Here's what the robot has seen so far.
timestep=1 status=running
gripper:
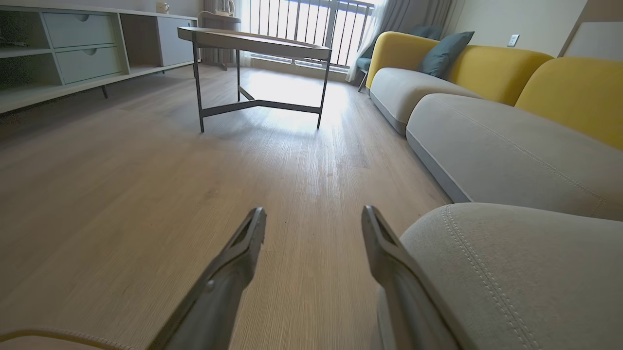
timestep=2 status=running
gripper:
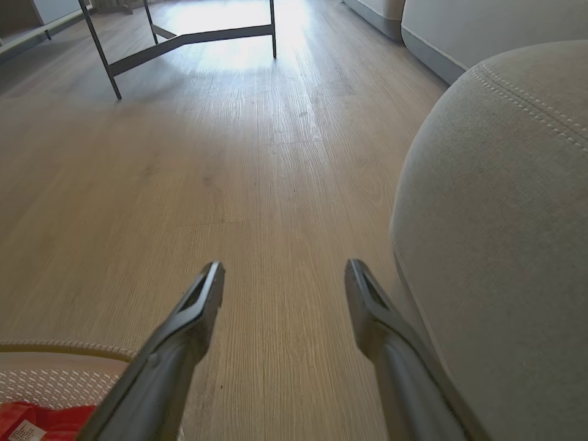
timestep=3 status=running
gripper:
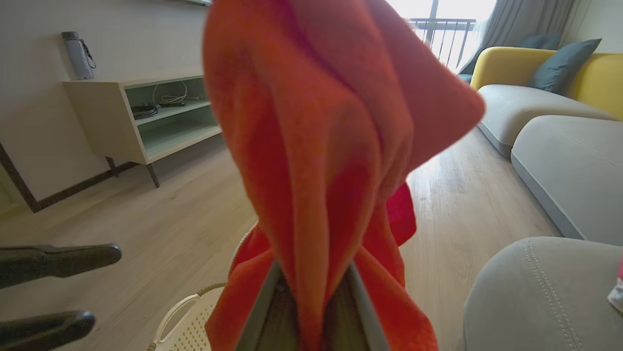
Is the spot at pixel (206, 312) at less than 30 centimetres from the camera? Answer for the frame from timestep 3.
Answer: no
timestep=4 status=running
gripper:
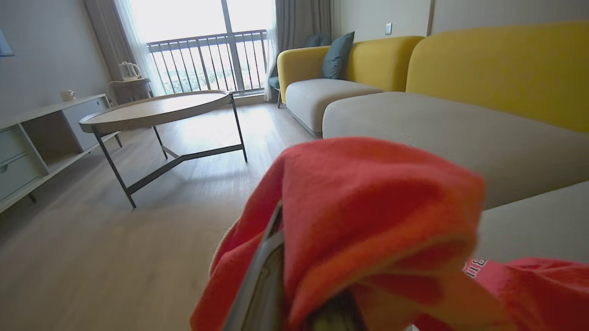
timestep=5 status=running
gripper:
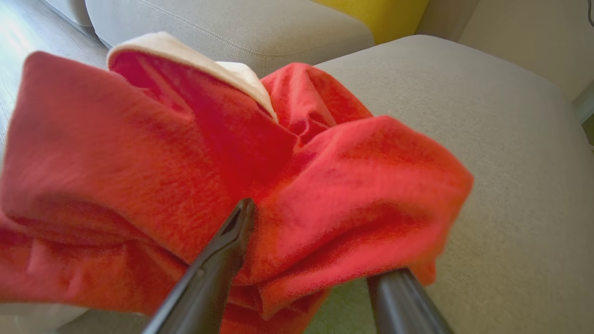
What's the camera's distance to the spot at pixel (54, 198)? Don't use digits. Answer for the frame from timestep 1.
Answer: seventy-three centimetres
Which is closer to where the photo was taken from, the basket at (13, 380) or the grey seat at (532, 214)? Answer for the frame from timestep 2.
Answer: the grey seat
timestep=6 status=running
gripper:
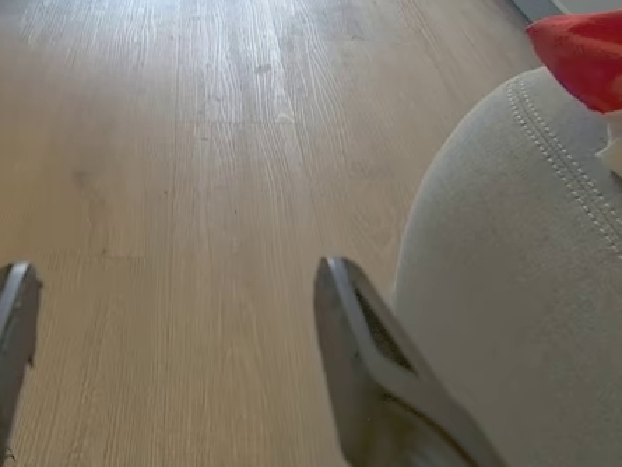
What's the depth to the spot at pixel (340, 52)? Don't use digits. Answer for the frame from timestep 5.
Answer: fifty-five centimetres
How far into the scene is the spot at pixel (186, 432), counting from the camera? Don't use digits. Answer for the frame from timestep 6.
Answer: sixty-four centimetres
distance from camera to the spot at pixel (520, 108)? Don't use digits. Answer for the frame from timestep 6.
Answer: forty-six centimetres
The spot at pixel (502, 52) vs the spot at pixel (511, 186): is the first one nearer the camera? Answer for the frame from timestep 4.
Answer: no
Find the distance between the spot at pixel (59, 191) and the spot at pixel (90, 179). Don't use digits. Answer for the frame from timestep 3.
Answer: fourteen centimetres
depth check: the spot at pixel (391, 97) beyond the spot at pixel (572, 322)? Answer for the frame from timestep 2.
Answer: yes
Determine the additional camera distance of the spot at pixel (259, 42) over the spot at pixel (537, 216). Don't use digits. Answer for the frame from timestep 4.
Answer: three hundred five centimetres
